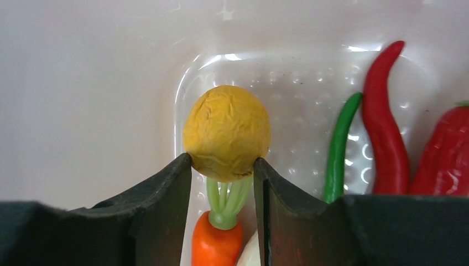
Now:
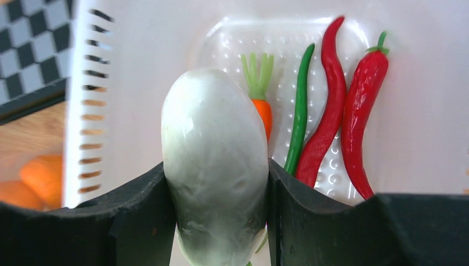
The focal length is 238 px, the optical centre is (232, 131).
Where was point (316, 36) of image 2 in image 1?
[350, 71]
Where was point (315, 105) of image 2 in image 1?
[354, 183]
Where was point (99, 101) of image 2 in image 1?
out of view
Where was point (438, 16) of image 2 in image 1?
out of view
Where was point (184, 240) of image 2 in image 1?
moved
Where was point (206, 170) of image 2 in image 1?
moved
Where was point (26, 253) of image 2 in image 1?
on the gripper
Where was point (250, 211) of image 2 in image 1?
moved
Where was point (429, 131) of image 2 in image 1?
out of view
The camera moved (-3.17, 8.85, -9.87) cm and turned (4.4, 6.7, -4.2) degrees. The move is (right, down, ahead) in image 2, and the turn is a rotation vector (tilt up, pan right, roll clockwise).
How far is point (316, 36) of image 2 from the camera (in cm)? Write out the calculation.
Same point in image 1: (350, 71)
Lens distortion: small
Without the rotation = (350, 71) rotated by (-4.4, -6.7, 4.2) degrees = (319, 100)
Parallax in y = 100 - 36 = 64 px
Pixels from centre = 100 - 131 = -31 px
Depth = (focal length × move down - pixels from centre × move ahead) / parallax = (238 × 8.85 - (-31) × (-9.87)) / 64 = (2106.3 - 305.97) / 64 = 1800.33 / 64 = 28.1 cm
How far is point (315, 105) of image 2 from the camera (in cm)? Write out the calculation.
Same point in image 1: (354, 183)
Lens distortion: small
Without the rotation = (354, 183) rotated by (-4.4, -6.7, 4.2) degrees = (318, 207)
Parallax in y = 207 - 105 = 102 px
Pixels from centre = 207 - 131 = 76 px
Depth = (focal length × move down - pixels from centre × move ahead) / parallax = (238 × 8.85 - 76 × (-9.87)) / 102 = (2106.3 - (-750.12)) / 102 = 2856.42 / 102 = 28.0 cm
